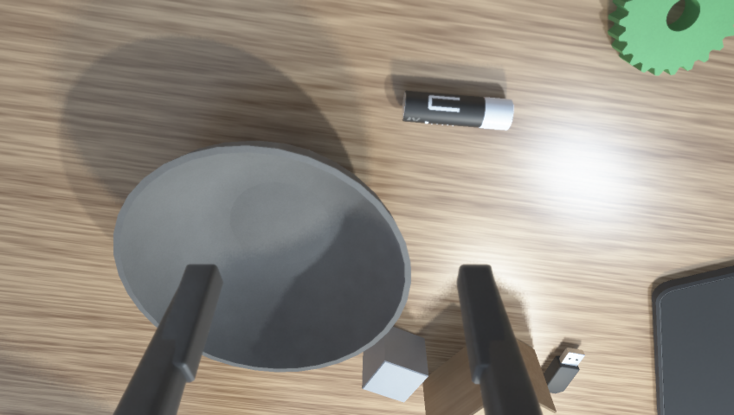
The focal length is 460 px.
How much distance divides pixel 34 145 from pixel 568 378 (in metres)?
0.355

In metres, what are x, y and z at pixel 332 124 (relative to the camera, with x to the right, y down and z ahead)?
(-0.017, -0.042, 0.231)

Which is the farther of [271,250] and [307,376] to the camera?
[307,376]

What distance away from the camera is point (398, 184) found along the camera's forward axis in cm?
25.0

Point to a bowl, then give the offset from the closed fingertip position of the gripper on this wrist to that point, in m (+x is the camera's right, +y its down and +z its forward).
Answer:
(267, 252), offset (-0.051, 0.009, 0.150)

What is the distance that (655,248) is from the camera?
27.1cm

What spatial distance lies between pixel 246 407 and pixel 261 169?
0.218 meters

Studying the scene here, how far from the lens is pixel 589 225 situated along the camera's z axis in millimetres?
262

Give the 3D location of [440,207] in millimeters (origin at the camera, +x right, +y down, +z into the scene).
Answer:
(41, 0, 257)

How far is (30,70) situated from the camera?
21.9 cm

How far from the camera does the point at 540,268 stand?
0.280m

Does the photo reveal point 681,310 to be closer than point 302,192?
No

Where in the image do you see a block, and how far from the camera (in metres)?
[395, 365], 0.284 metres

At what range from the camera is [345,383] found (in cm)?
34.4

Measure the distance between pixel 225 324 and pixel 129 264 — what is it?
67mm

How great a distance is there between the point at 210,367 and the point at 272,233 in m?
0.138

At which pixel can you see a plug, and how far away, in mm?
(563, 369), 316 mm

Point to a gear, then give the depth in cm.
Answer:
(672,41), 19.6 cm

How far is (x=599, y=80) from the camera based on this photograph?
217 millimetres

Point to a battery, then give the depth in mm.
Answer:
(457, 110), 212 mm

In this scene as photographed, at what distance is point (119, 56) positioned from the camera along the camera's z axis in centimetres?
21.5

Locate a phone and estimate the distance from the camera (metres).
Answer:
[695, 344], 0.303 metres

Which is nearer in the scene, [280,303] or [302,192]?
[302,192]
